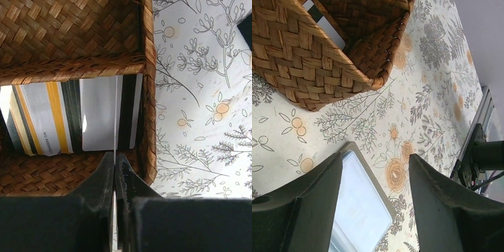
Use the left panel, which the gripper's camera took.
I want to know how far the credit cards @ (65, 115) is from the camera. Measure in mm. 212 millimeters
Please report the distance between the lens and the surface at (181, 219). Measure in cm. 3.2 centimeters
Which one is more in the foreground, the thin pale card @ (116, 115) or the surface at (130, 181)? the surface at (130, 181)
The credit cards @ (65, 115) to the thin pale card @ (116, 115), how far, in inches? 1.9 inches
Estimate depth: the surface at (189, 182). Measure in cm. 27.3 centimeters
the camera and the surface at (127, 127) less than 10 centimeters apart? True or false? false
